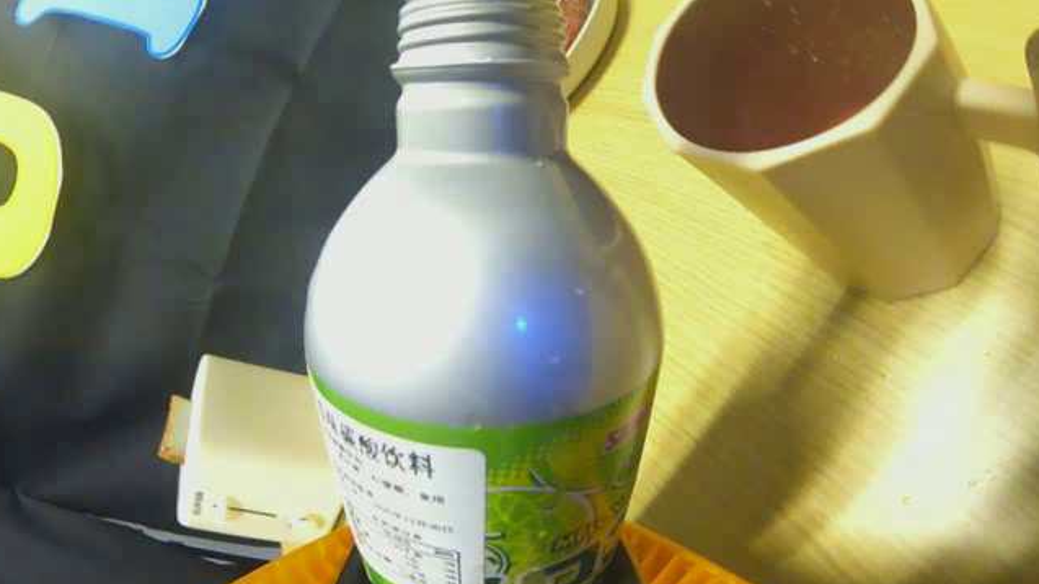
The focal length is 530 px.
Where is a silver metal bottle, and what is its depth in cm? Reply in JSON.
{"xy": [485, 317], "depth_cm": 6.9}
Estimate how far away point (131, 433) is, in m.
0.620
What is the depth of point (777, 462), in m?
0.133
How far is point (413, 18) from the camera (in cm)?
7.0
